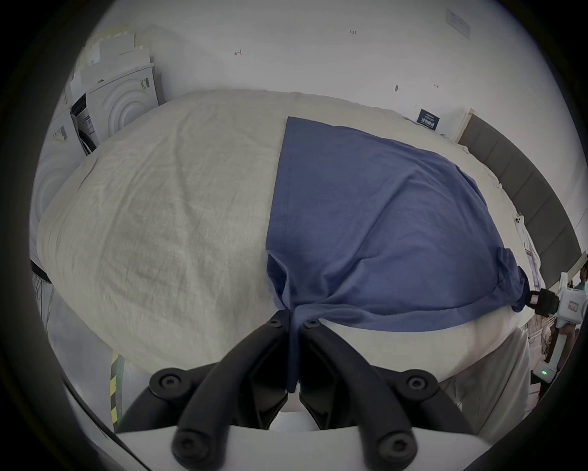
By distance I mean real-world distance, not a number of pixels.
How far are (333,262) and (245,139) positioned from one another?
0.995ft

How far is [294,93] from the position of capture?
2.323 feet

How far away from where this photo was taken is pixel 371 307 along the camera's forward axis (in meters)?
0.15

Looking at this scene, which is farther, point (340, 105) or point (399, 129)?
point (340, 105)

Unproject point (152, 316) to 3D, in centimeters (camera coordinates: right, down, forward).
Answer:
(-14.4, 8.2, 12.4)

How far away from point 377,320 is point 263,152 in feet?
1.01

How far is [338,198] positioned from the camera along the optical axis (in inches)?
9.38

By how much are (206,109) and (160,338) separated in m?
0.67

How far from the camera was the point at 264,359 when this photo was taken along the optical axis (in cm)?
6.3

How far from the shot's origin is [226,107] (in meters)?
0.46

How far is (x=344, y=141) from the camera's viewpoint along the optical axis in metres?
0.35

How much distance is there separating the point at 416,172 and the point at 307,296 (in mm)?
372

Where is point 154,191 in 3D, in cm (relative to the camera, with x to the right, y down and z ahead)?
(-22.9, -7.3, 21.8)

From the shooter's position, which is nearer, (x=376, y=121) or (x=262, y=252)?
(x=262, y=252)

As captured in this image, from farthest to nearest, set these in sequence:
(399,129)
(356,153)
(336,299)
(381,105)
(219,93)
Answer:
(381,105) → (219,93) → (399,129) → (356,153) → (336,299)

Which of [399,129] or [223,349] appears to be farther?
[399,129]

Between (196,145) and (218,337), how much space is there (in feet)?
1.18

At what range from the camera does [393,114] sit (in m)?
0.73

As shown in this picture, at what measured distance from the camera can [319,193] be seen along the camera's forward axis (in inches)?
9.45

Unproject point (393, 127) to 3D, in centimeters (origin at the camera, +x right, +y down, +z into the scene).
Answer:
(38.5, -42.6, 52.1)

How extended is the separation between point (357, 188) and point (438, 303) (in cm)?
20.4

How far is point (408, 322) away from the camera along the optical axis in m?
0.15

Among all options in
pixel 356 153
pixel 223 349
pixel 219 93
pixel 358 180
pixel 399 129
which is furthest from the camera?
pixel 219 93
